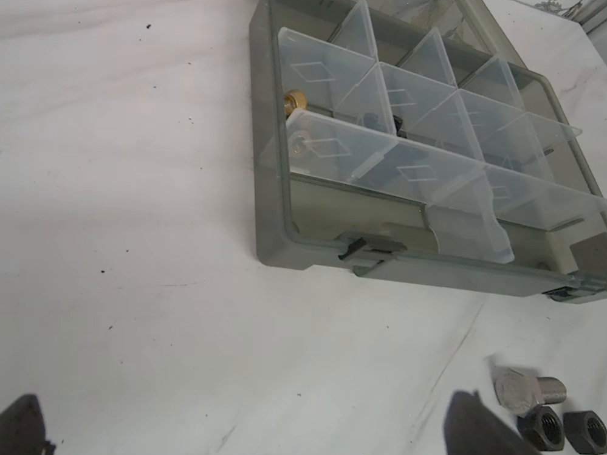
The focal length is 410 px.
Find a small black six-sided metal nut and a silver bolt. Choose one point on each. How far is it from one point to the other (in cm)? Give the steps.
Small black six-sided metal nut: pixel (587, 432), depth ~ 25.7 cm
Silver bolt: pixel (522, 391), depth ~ 24.9 cm
Gap in the image plane ~ 5.4 cm
Depth gap = 25.7 - 24.9 = 0.8 cm
Total distance = sqrt(gap in the image plane**2 + depth gap**2) = sqrt(5.4**2 + 0.8**2) = 5.5 cm
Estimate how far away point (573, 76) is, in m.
0.542
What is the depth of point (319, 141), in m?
0.232
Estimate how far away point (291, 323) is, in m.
0.230
